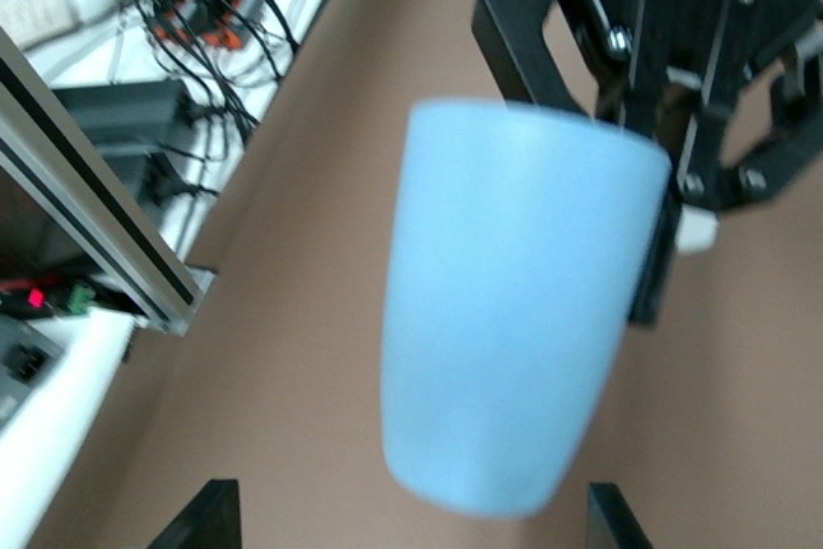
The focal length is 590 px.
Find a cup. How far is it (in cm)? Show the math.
Pixel: (502, 301)
Endpoints: (465, 512), (546, 109)
Size in pixels = sqrt((546 - 465)^2 + (512 - 109)^2) = 411 px
Real size: about 12.1 cm
Depth = focal length * real size / size in pixels = 590 * 12.1 / 411 = 17.4 cm
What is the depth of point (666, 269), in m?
0.19
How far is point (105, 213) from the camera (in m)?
0.43
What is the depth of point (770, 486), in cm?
45.8
